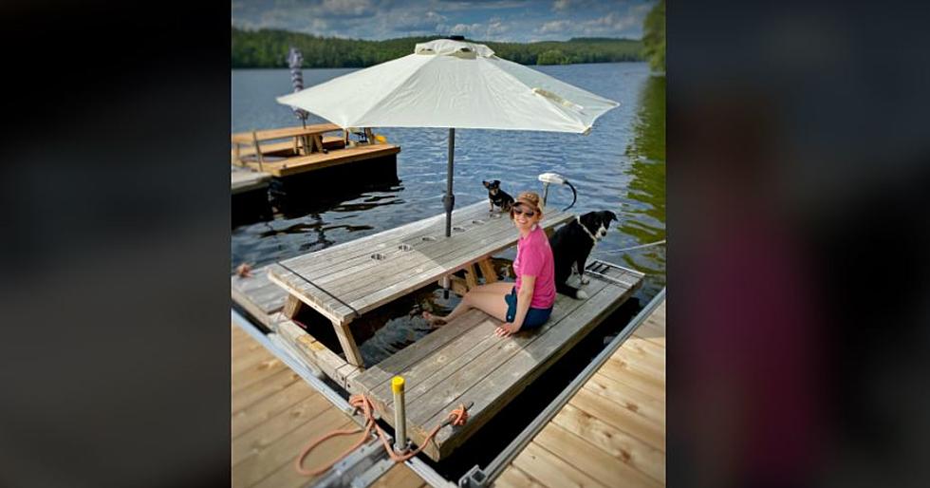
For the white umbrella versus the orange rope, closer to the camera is the orange rope.
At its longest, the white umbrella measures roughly eight feet.
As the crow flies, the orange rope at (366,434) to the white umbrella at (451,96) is eight feet.
